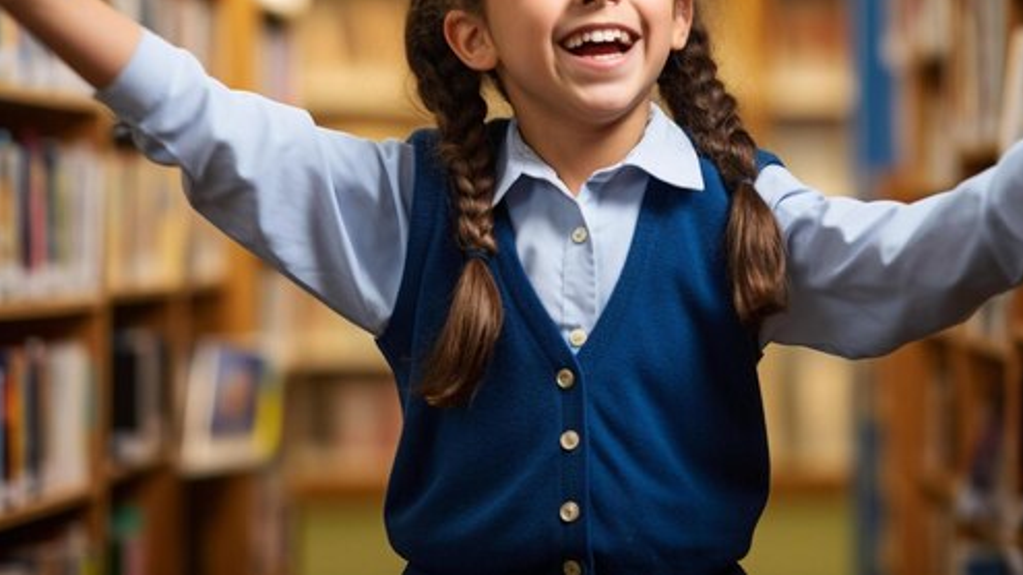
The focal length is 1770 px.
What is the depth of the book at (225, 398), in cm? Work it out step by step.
Edge pixels: (213, 338), (213, 475)
True span: about 36.4 cm
Span in pixels = 475 - 338 = 137 px
Distance from the camera = focal length * true span / span in pixels = 1770 * 36.4 / 137 = 470.3 cm
